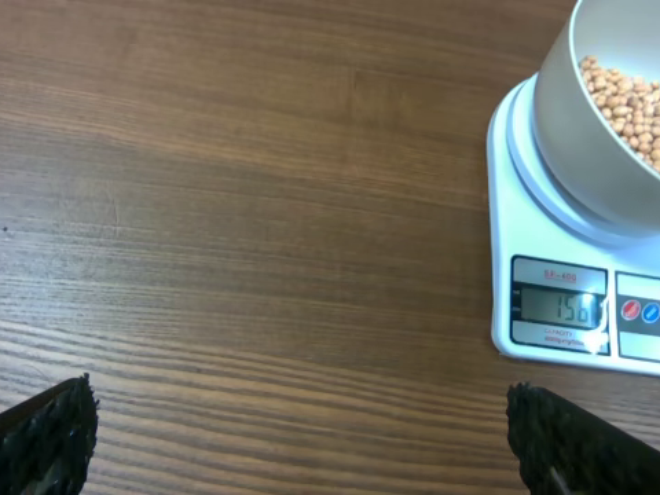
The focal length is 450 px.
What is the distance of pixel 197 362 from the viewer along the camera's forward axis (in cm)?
24.7

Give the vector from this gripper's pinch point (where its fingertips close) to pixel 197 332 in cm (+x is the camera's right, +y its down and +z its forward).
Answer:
(-7.2, 1.5, 15.8)

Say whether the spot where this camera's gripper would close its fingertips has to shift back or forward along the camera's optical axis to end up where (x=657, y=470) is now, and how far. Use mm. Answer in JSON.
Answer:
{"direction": "back", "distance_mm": 32}

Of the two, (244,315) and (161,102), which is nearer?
(244,315)

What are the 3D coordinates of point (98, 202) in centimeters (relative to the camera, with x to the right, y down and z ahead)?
(-14.3, -2.8, 26.8)

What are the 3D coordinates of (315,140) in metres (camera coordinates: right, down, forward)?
(-0.011, -0.075, 0.313)

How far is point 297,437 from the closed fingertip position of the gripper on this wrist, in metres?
0.165

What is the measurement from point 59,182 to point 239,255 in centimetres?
12.0

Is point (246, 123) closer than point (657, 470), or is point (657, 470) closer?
point (657, 470)

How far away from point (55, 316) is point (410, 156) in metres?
0.249

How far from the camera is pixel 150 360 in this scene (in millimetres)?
243

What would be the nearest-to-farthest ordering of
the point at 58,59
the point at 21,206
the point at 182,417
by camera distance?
the point at 182,417
the point at 21,206
the point at 58,59

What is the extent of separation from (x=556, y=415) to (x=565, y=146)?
20.5 cm

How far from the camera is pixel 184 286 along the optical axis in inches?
10.27

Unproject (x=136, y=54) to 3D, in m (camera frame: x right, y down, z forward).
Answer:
(-0.138, -0.138, 0.311)

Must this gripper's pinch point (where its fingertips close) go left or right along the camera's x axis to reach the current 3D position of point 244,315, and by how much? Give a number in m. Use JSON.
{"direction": "left", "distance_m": 0.046}

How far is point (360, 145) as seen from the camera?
319 millimetres

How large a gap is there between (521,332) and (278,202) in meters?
0.170

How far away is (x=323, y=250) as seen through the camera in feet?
0.935

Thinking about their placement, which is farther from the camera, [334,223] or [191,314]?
[334,223]

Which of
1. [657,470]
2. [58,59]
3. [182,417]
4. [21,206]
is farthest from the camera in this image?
[58,59]

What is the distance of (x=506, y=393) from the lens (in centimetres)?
27.5

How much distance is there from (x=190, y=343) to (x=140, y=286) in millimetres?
45

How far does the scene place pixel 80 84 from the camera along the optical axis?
29.5 cm

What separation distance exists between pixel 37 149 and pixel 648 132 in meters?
0.396

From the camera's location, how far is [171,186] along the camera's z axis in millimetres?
281

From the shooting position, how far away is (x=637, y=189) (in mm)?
230
